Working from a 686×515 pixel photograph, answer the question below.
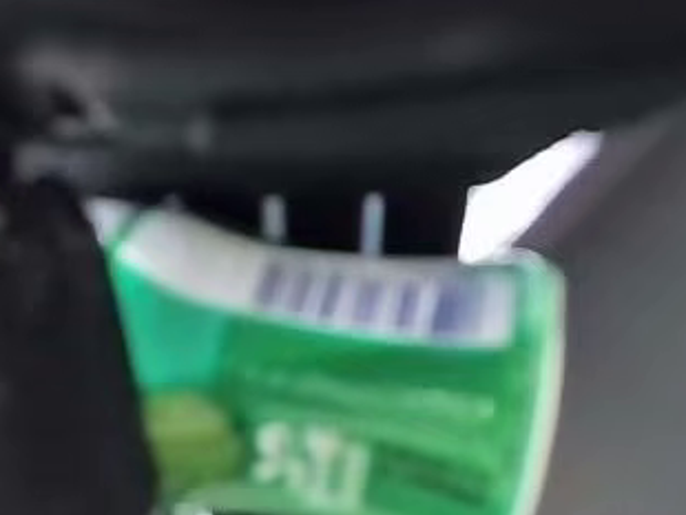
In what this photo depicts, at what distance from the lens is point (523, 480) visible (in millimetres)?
85

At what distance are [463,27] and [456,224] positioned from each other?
0.167ft

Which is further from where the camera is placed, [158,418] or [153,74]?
[158,418]

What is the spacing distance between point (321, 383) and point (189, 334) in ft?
0.062

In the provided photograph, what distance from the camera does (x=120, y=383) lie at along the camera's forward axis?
0.236 feet

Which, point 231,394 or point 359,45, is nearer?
point 359,45

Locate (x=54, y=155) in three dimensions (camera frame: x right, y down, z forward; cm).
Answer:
(-2.9, -1.0, 6.8)

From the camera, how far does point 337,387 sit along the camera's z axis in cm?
8.7

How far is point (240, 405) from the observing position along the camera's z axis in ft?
0.284

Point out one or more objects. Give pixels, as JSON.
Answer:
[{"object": "tub", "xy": [352, 410]}]

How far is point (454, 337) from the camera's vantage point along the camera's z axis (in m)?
0.087

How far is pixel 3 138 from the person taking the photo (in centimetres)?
6.1

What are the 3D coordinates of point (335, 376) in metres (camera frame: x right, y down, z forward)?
(-0.001, 0.016, 0.087)

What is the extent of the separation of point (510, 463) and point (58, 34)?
0.069 meters

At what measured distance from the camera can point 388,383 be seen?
3.40 inches

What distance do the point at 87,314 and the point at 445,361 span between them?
0.146 ft

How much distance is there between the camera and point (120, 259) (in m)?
0.089
